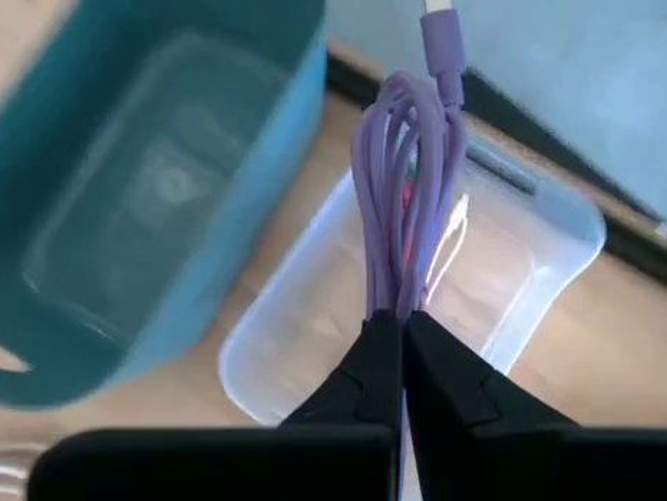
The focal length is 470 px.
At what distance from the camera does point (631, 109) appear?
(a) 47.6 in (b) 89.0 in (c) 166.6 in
a
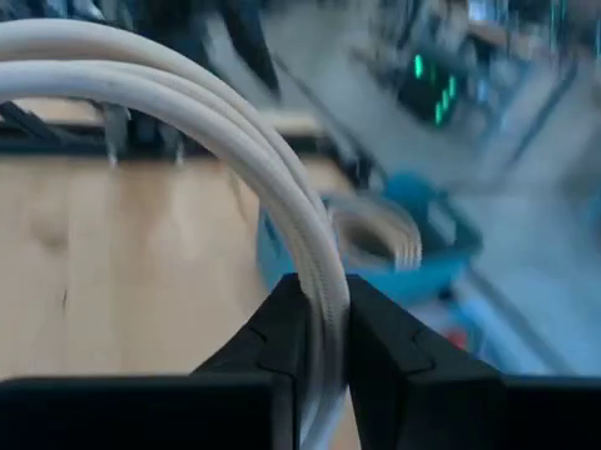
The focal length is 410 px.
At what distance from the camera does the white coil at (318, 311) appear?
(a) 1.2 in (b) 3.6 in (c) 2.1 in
b
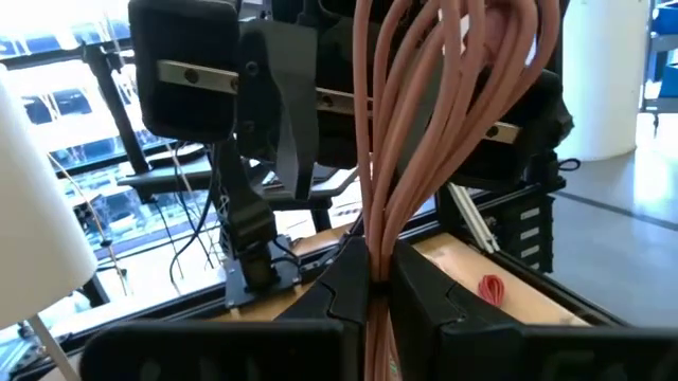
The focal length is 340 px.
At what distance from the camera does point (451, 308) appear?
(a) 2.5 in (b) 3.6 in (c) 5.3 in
a
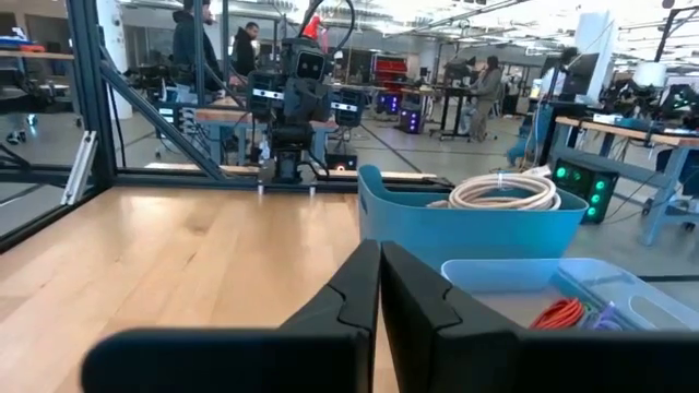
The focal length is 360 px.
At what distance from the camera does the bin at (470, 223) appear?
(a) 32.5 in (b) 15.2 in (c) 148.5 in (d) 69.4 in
b
